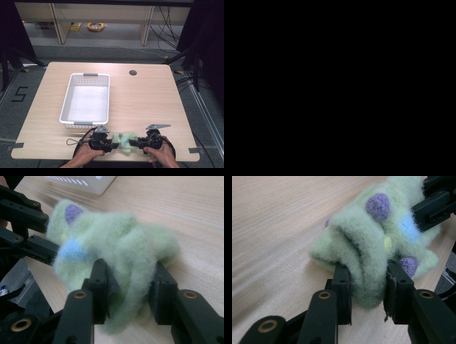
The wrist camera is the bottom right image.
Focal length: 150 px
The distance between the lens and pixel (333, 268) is 10.7 centimeters.
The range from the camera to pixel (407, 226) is 9.3 centimeters.
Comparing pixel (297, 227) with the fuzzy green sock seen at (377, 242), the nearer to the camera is the fuzzy green sock seen at (377, 242).
